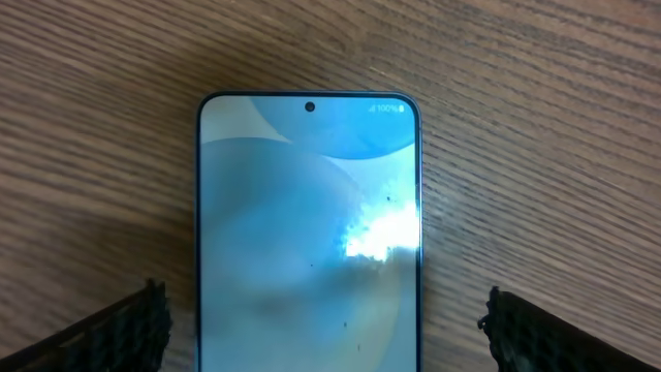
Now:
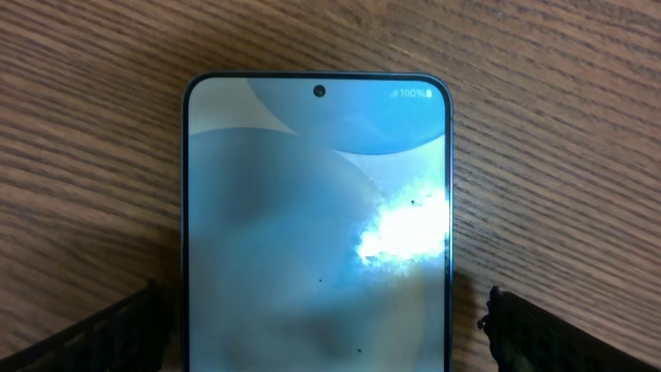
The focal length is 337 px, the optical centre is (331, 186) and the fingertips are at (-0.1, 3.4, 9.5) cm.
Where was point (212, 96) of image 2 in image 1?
[220, 111]
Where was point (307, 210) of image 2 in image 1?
[300, 205]
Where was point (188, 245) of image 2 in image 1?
[200, 237]
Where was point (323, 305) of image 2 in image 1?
[313, 283]
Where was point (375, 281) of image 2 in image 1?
[357, 265]
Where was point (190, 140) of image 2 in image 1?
[202, 148]
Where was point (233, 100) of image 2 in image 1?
[238, 115]
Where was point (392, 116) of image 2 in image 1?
[371, 127]
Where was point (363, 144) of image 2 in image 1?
[346, 150]
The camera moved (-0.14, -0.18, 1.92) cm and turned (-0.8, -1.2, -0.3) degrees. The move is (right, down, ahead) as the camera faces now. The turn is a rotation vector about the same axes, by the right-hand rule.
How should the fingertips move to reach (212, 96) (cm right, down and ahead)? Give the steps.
Match in image 1: (220, 111)
Lens distortion: small
With the camera's turn undone = (220, 111) rotated by (0.8, 1.2, 0.3) degrees = (228, 106)
Parallax in x = 228 - 212 = 16 px
Pixels from centre = 228 - 331 = -103 px
Depth = (focal length × move right - pixels from centre × move ahead) / parallax = (337 × (-0.14) - (-103) × 1.92) / 16 = (-47.18 - (-197.76)) / 16 = 150.58 / 16 = 9.4 cm
Right of the camera = (x - centre x) × depth / focal length = (212 - 331) × 9.4 / 337 = -3.3 cm
Down from the camera = (y - centre y) × depth / focal length = (96 - 186) × 9.4 / 337 = -2.5 cm
Offset = (right, down, depth) - fingertips = (-3.3, -2.5, 9.4) - (-0.1, 3.4, 9.5) = (-3.2, -5.9, -0.1) cm
Between the fingers? no
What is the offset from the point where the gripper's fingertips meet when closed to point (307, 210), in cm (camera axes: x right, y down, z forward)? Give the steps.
Match in image 1: (300, 205)
Lens distortion: small
With the camera's turn undone = (300, 205) rotated by (0.8, 1.2, 0.3) degrees = (307, 200)
Parallax in y = 200 - 210 = -10 px
Pixels from centre = 200 - 186 = 14 px
Depth = (focal length × move down - pixels from centre × move ahead) / parallax = (337 × (-0.18) - 14 × 1.92) / (-10) = (-60.66 - 26.88) / (-10) = -87.54 / (-10) = 8.8 cm
Right of the camera = (x - centre x) × depth / focal length = (307 - 331) × 8.8 / 337 = -0.6 cm
Down from the camera = (y - centre y) × depth / focal length = (210 - 186) × 8.8 / 337 = 0.6 cm
Offset = (right, down, depth) - fingertips = (-0.6, 0.6, 8.8) - (-0.1, 3.4, 9.5) = (-0.5, -2.8, -0.7) cm
Between the fingers? no
